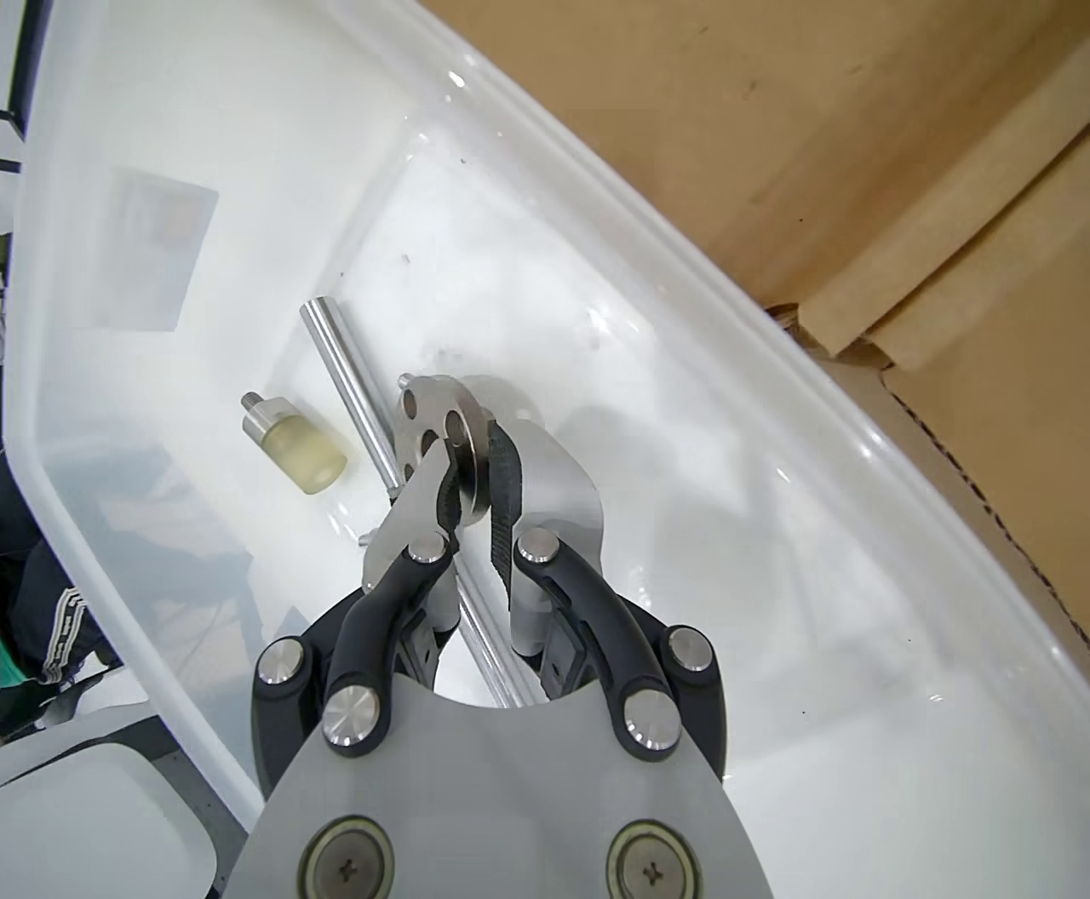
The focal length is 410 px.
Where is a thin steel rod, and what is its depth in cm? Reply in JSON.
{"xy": [341, 366], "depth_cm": 17.9}
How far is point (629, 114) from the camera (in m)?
0.118
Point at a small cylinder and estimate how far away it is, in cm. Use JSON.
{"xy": [294, 443], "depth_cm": 19.0}
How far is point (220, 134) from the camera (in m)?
0.181
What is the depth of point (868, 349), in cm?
10.9
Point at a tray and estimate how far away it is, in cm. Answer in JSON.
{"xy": [683, 254], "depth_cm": 12.3}
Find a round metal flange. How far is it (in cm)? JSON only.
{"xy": [432, 410], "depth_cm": 12.7}
